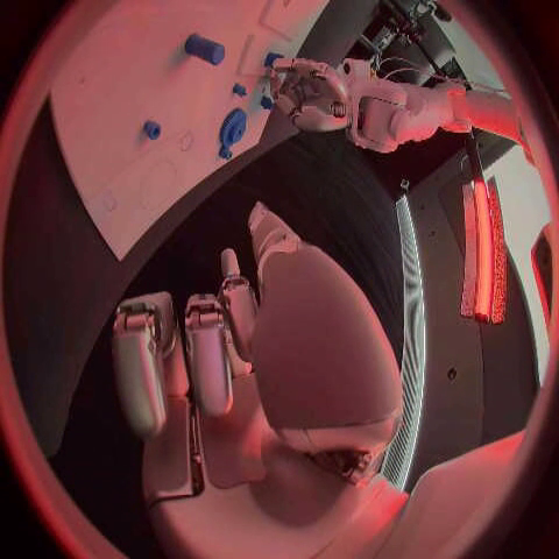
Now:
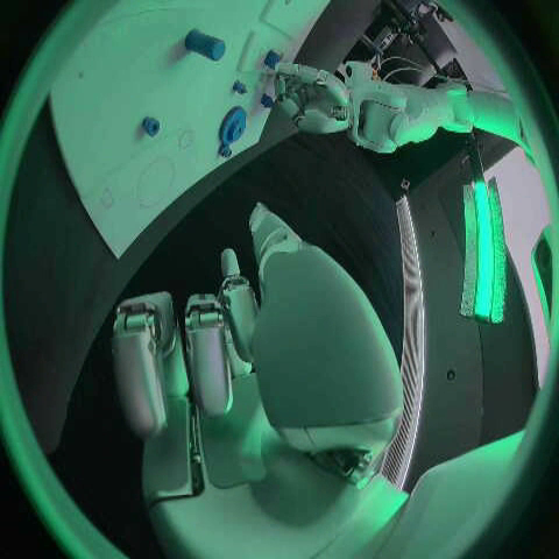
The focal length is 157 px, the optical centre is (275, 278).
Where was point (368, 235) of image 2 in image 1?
[368, 236]
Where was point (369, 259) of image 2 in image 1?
[369, 259]
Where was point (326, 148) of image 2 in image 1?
[326, 149]
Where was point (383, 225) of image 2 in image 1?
[383, 225]
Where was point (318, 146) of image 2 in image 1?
[317, 147]
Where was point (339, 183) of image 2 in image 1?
[338, 184]
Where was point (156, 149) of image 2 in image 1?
[158, 152]
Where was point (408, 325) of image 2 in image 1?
[408, 325]
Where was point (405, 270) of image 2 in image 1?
[405, 270]
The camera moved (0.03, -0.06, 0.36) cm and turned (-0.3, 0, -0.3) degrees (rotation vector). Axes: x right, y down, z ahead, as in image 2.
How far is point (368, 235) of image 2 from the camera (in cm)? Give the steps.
In image 1: (368, 236)
Lens distortion: too large to triangulate
Depth by eye ≈ 121.5 cm
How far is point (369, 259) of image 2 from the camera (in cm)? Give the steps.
In image 1: (369, 259)
Lens distortion: too large to triangulate
Depth by eye ≈ 113.4 cm
